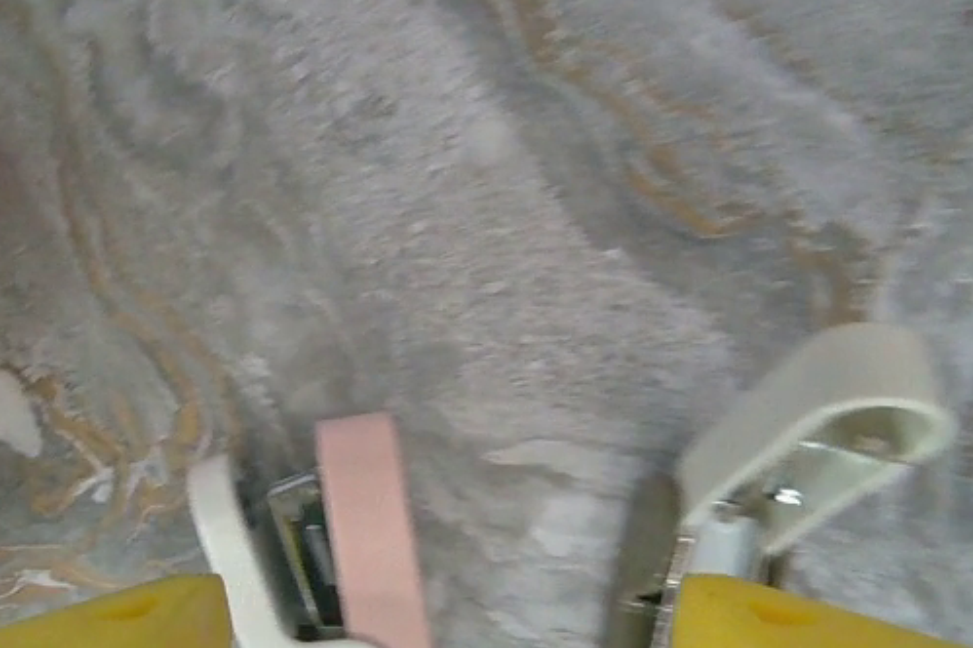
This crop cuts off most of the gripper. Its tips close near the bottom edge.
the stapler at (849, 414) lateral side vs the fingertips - Right.
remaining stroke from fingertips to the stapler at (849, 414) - 0.034 m.
